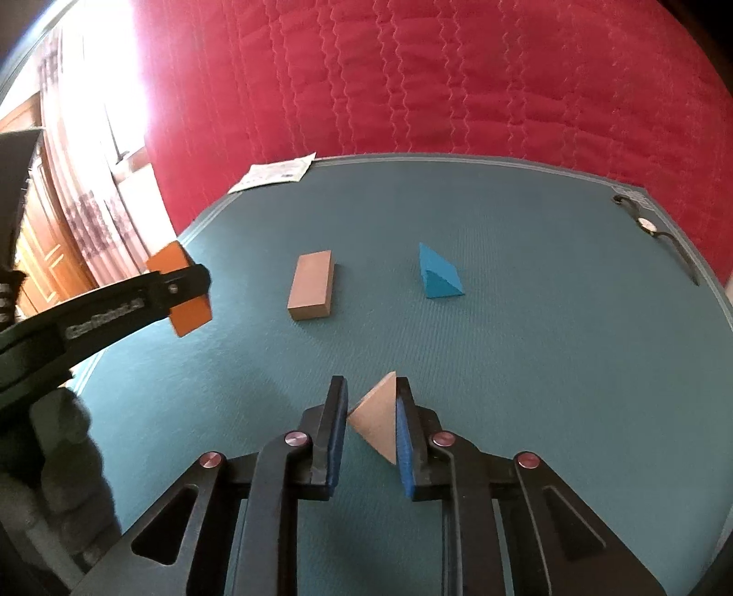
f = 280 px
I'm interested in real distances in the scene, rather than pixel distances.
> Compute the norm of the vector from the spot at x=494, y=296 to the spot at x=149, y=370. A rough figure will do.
0.27 m
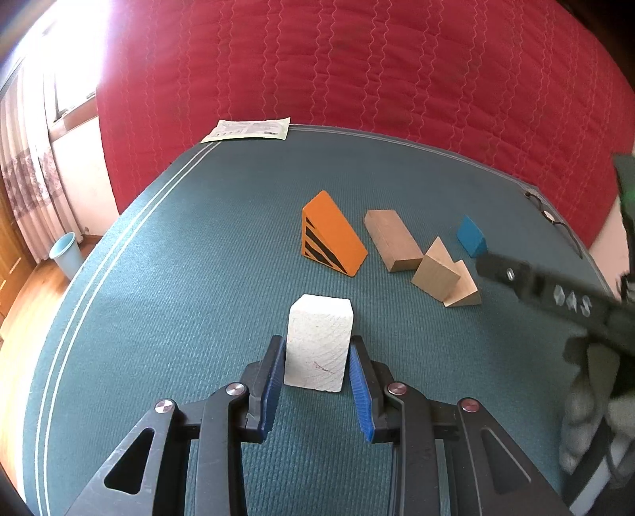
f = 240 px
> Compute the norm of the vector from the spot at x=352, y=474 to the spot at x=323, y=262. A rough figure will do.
0.13 m
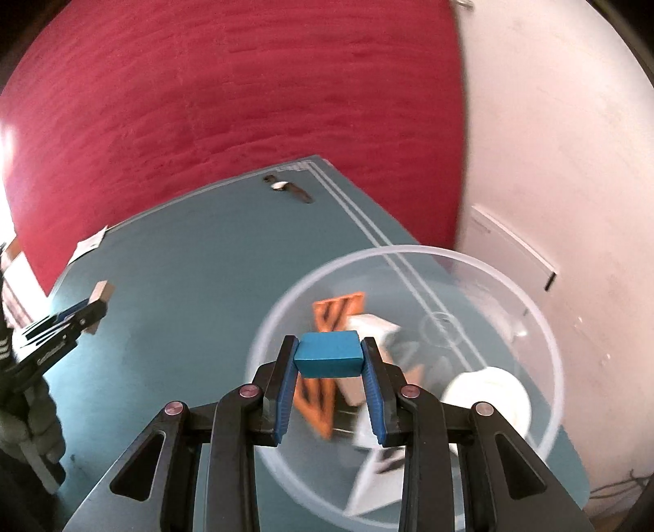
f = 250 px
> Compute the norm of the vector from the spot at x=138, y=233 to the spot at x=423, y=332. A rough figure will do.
0.56 m
